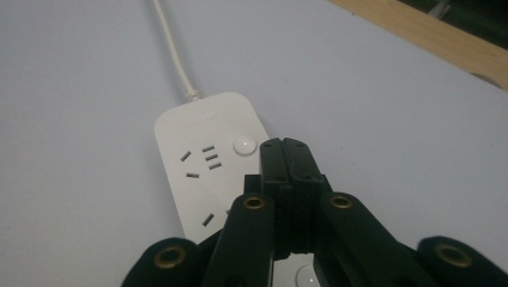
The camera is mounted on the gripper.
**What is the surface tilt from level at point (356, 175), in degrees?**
roughly 0°

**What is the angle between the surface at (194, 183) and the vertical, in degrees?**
roughly 89°

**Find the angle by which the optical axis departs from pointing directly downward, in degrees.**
roughly 30°

